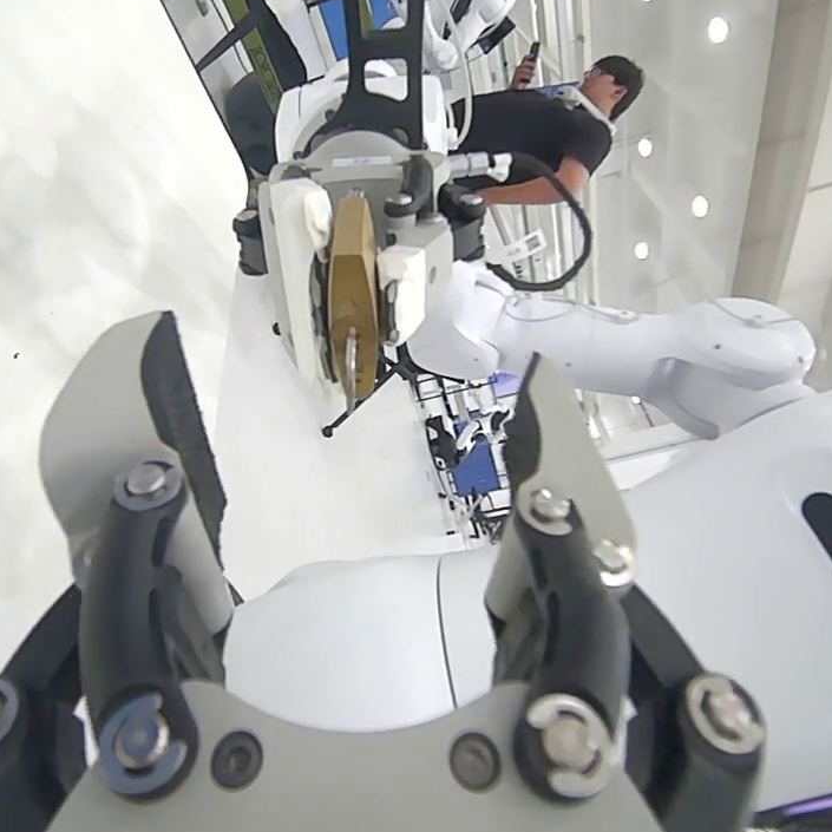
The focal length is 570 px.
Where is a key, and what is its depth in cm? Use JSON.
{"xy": [353, 361], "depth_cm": 14.8}
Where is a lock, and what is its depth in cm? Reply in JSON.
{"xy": [346, 275], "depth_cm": 13.6}
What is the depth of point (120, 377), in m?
0.10
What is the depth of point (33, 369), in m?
0.28
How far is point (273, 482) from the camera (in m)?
2.19
